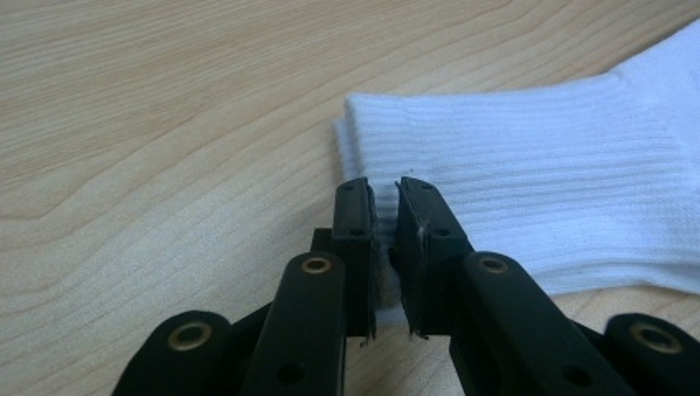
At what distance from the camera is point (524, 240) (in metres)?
0.10

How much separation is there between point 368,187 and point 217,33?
0.11 meters

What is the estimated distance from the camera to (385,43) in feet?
0.52

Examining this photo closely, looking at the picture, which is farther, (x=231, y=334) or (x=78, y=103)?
(x=78, y=103)

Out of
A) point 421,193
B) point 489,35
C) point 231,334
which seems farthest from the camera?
point 489,35

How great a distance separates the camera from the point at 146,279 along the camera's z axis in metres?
0.11

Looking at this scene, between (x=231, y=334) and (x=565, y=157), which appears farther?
(x=565, y=157)

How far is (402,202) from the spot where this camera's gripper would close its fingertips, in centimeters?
2.4

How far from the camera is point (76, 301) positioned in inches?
4.21

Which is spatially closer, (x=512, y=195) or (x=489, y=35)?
(x=512, y=195)

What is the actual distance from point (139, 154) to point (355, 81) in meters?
0.09

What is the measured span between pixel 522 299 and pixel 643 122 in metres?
0.12

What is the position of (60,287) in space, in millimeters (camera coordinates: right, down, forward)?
(-88, 27, 108)

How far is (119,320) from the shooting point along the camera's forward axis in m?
0.10

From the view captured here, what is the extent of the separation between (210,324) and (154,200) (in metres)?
0.08

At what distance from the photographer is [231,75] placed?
145 millimetres

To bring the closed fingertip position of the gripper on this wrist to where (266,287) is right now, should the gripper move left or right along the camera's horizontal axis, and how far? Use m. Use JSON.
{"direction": "left", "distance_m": 0.036}

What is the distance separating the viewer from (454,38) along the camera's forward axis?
0.527ft

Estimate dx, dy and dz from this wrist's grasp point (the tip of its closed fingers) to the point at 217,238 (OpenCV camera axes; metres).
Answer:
(-0.053, 0.006, 0.004)

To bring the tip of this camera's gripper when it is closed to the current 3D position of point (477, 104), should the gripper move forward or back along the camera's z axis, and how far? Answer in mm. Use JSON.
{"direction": "forward", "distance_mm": 18}

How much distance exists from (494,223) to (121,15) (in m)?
0.17

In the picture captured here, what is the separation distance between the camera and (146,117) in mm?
135

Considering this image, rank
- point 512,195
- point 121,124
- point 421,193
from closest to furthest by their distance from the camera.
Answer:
1. point 421,193
2. point 512,195
3. point 121,124

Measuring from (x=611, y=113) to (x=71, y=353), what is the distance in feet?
0.64

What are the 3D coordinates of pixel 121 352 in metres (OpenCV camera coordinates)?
(-0.066, 0.044, 0.102)

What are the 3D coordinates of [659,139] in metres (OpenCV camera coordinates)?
(0.110, -0.021, 0.126)

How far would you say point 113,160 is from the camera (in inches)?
4.98
